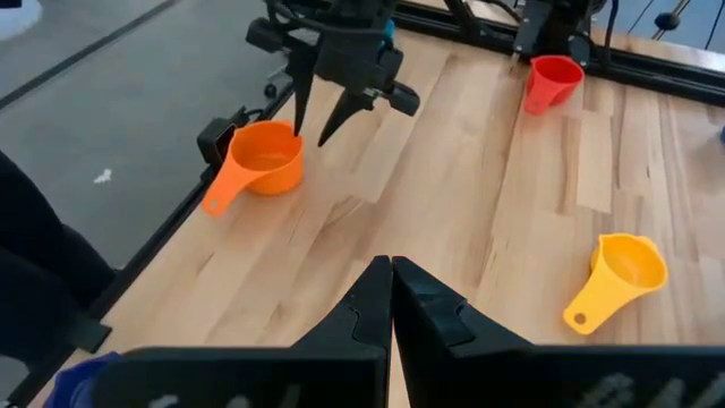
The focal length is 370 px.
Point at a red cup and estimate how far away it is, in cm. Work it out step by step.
Pixel: (557, 73)
Endpoints: (528, 82), (574, 88)
Size in the image = sqrt((574 - 528)^2 + (88 - 82)^2) = 46 px
Real size: about 6.8 cm
Depth = focal length * real size / size in the image = 370 * 6.8 / 46 = 54.7 cm
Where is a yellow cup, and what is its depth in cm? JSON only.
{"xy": [628, 265], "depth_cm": 39.9}
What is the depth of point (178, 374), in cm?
3.5
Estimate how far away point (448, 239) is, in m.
0.42
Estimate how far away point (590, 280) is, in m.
0.37
